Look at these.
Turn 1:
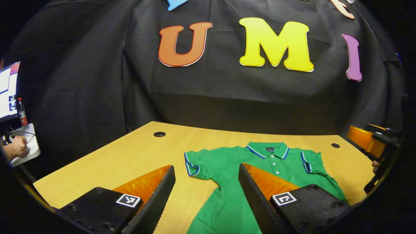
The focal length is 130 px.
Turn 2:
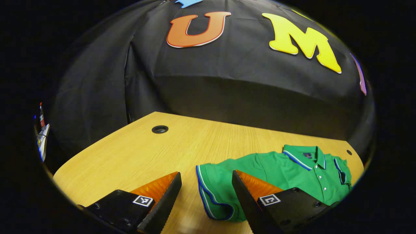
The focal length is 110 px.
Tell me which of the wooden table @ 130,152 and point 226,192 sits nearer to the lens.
Checking the wooden table @ 130,152 against point 226,192, the one with less depth is point 226,192.
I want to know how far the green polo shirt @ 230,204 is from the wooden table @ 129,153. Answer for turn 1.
Taking depth into account, the green polo shirt @ 230,204 and the wooden table @ 129,153 are 14.4 inches apart.
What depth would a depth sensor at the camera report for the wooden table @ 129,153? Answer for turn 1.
Measured from the camera, the wooden table @ 129,153 is 14.3 inches away.
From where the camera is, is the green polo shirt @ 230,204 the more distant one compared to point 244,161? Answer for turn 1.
No
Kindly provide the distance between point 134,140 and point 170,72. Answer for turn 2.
A straight line from point 134,140 to point 170,72 would be 11.6 inches long.
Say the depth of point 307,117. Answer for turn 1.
The estimated depth of point 307,117 from the camera is 18.3 inches.
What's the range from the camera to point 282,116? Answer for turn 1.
In camera coordinates, point 282,116 has a depth of 19.5 inches.
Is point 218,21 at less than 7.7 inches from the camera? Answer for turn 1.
No
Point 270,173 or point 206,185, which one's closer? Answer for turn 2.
Looking at point 206,185 and point 270,173, what sits nearer the lens is point 206,185.
